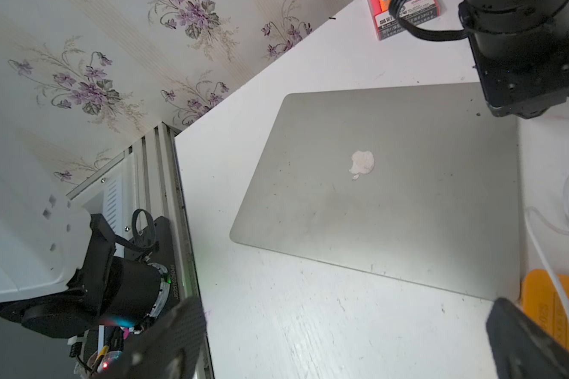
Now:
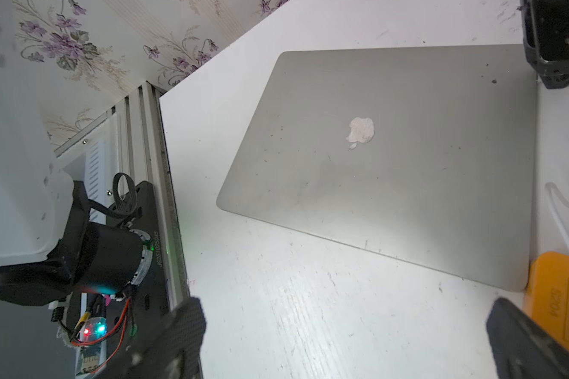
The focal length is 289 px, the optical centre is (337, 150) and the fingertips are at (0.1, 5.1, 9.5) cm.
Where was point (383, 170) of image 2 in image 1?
[384, 198]
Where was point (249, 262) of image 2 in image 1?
[262, 291]
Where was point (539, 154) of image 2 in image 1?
[523, 180]
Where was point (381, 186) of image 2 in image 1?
[382, 213]
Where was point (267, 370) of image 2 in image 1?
out of view
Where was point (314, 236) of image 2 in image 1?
[323, 263]
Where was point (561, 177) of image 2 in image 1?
[545, 201]
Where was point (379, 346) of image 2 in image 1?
[388, 367]
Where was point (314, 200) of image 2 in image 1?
[322, 228]
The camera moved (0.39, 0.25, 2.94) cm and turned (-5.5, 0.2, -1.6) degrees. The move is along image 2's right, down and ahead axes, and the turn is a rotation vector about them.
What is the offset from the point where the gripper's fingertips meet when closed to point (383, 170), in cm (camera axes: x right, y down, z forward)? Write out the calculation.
Same point in image 1: (384, 198)
Lens distortion: small
Without the rotation = (384, 198) rotated by (5.5, -0.2, 1.6) degrees = (381, 171)
Shift in x = 381 - 383 = -2 px, too small to triangulate
Estimated depth ~ 28.6 cm
Right of the camera ~ 4.6 cm
Down from the camera ~ 1.8 cm
From the fingertips = (right, down, depth) - fingertips = (4.6, 1.8, 28.6) - (0.1, 5.1, 9.5) = (4.5, -3.3, 19.1) cm
Between the fingers? no
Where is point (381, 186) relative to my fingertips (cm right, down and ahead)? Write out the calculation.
Same point in image 1: (382, 213)
Lens distortion: small
Without the rotation = (382, 213) rotated by (5.5, -0.2, 1.6) degrees = (379, 186)
Shift in x = 379 - 381 = -2 px, too small to triangulate
Estimated depth ~ 28.0 cm
Right of the camera ~ 4.3 cm
Down from the camera ~ 3.3 cm
From the fingertips = (right, down, depth) - fingertips = (4.3, 3.3, 28.0) - (0.1, 5.1, 9.5) = (4.2, -1.8, 18.5) cm
Between the fingers? no
